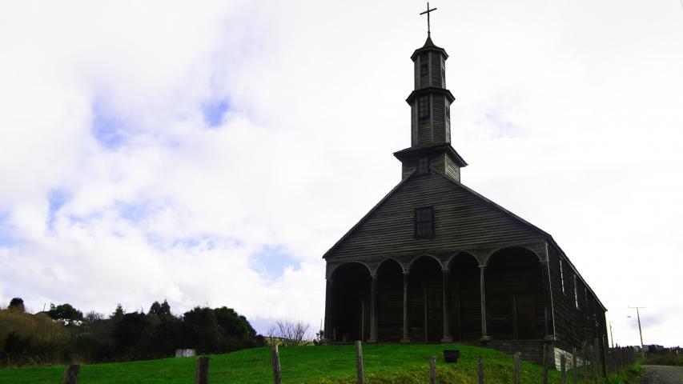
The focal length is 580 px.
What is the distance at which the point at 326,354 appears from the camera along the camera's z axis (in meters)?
23.8

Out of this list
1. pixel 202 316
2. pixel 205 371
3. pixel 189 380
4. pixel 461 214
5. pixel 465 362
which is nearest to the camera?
pixel 205 371

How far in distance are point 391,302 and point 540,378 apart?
11546mm

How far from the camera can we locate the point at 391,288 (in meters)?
32.5

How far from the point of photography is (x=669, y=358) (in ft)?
227

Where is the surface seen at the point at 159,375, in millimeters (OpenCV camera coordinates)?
(-5804, 5867, 18469)

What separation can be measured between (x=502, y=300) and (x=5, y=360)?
2785 cm

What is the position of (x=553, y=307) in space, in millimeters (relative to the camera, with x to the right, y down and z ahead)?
(9767, 5326, 26625)

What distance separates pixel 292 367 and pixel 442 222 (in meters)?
13.9

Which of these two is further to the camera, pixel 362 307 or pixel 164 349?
pixel 164 349

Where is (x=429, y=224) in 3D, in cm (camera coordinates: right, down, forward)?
(466, 172, 3062)

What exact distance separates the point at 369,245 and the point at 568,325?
1135cm

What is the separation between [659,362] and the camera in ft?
228

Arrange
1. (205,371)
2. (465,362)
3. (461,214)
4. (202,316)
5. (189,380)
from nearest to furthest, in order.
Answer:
(205,371) → (189,380) → (465,362) → (461,214) → (202,316)

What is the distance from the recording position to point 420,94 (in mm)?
37125

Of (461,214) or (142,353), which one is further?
(142,353)

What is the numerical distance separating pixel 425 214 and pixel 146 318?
26672mm

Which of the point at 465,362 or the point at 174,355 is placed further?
the point at 174,355

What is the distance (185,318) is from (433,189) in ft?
79.1

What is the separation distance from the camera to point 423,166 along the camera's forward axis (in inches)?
1346

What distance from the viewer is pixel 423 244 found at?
99.2 feet

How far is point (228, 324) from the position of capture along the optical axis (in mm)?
60375

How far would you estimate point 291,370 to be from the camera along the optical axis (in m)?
17.8
